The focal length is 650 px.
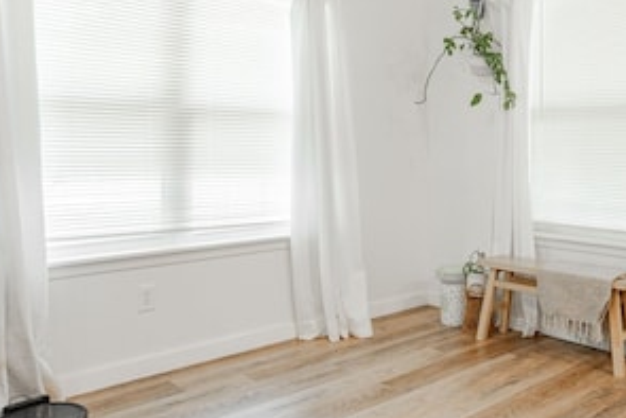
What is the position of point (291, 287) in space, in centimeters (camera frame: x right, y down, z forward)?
(-10, 46, 405)

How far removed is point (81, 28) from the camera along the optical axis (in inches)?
130

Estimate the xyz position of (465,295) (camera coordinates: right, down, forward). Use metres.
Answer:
(1.00, 0.56, 4.14)

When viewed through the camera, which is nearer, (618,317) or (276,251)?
(618,317)

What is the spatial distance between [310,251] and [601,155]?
1.83 metres

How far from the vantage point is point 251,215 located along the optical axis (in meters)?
3.96

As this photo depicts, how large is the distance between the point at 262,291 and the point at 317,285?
0.34m

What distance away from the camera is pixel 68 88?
3.31 m

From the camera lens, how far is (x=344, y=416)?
2906 millimetres

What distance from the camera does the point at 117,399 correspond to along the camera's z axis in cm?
330

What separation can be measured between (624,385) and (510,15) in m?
2.27

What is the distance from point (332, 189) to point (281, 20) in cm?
107

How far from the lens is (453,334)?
403 centimetres

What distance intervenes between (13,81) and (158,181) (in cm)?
85

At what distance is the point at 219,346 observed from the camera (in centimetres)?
380

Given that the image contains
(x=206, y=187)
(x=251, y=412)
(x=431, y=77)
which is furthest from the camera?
(x=431, y=77)

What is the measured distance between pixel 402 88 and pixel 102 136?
2011 mm

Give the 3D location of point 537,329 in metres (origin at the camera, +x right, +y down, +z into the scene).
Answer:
(1.41, 0.76, 3.93)

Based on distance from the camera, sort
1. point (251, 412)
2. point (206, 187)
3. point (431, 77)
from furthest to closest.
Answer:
1. point (431, 77)
2. point (206, 187)
3. point (251, 412)

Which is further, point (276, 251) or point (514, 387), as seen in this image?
point (276, 251)

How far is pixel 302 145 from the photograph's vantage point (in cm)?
391

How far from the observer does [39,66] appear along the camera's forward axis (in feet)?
10.6

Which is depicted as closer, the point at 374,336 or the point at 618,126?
the point at 618,126
